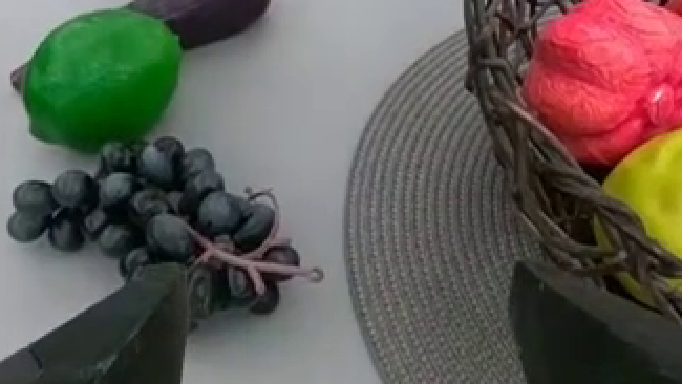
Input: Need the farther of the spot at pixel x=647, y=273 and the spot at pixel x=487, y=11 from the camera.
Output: the spot at pixel x=487, y=11
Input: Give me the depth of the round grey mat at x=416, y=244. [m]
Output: 0.320 m
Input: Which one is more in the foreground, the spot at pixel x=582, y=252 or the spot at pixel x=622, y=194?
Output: the spot at pixel x=582, y=252
